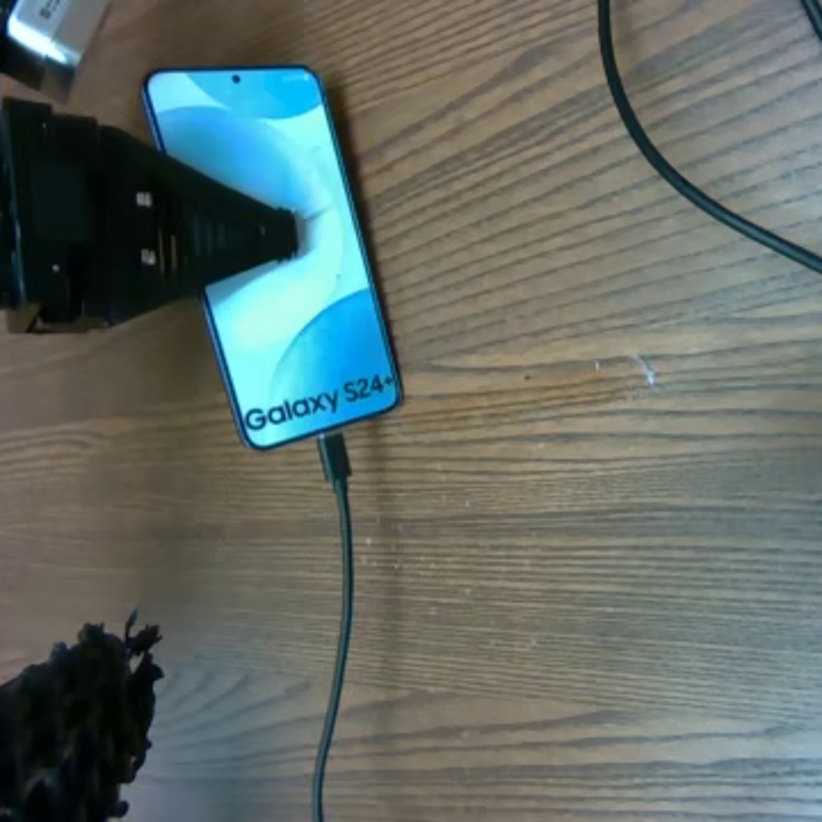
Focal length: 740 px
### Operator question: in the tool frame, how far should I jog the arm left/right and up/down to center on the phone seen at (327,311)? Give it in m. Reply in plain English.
The gripper should go 0.086 m left and 0.027 m down.

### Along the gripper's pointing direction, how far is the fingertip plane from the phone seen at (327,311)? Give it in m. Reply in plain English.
Roughly 0.245 m ahead of the tips.

